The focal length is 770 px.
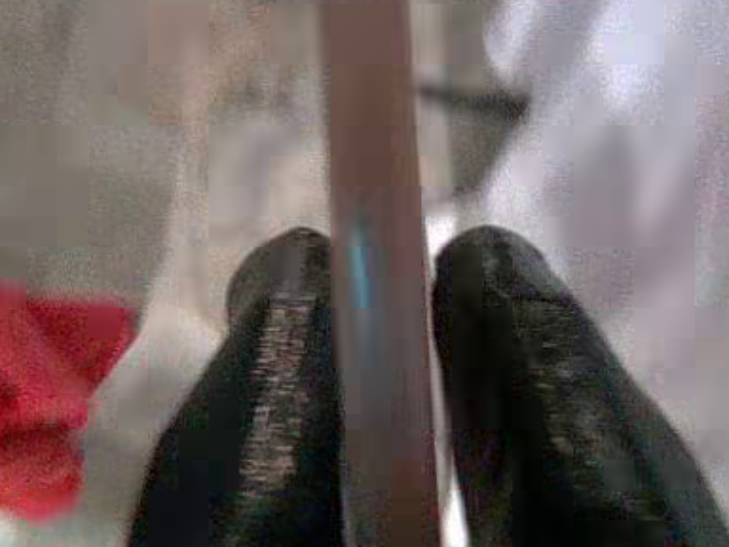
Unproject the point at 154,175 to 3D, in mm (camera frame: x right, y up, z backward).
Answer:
(-232, 108, -827)

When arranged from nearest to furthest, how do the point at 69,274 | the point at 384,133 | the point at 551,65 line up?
the point at 384,133 < the point at 551,65 < the point at 69,274

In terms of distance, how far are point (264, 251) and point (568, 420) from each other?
1.51 inches

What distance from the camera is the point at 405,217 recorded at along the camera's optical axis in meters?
0.063

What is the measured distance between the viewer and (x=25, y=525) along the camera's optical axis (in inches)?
28.33

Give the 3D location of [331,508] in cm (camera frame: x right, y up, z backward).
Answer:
(-0.3, -1.9, -6.3)

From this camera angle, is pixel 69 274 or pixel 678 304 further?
pixel 69 274

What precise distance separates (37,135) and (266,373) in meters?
0.886

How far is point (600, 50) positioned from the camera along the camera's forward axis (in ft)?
1.097

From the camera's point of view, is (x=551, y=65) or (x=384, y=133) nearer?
(x=384, y=133)

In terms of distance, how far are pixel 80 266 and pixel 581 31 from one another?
2.019 feet

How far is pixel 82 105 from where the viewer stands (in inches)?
33.90

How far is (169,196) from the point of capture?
2.683 ft

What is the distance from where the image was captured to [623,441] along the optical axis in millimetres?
63

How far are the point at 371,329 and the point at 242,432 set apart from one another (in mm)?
13

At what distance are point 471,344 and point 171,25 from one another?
2.942 ft

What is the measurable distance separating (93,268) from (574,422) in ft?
2.616

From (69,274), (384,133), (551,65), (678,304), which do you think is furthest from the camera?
(69,274)

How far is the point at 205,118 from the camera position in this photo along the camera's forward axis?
2.771ft

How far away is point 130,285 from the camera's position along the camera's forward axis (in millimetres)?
791

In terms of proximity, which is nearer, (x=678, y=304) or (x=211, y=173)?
(x=678, y=304)

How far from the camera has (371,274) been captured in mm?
63

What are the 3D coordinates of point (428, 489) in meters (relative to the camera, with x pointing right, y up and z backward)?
(0.005, -0.018, -0.067)
